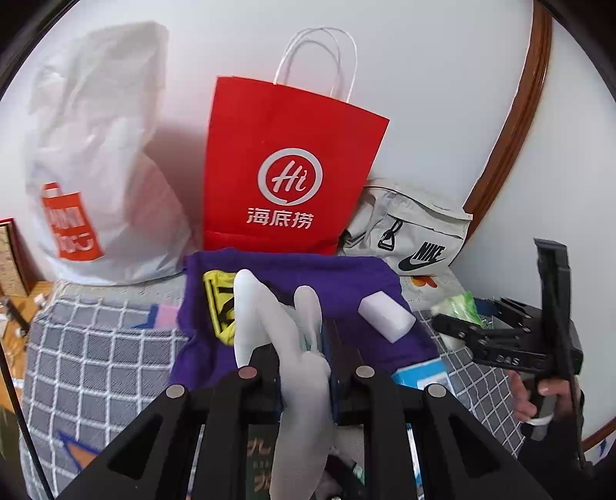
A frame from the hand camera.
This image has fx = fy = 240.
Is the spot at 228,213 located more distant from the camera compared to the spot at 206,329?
Yes.
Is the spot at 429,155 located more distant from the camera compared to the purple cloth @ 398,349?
Yes.
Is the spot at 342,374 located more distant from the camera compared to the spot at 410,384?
No.
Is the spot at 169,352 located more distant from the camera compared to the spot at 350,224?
No.
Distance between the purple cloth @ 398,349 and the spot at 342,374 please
About 28.1 centimetres.
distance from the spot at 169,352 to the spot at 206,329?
About 5.6 centimetres, straight-line.
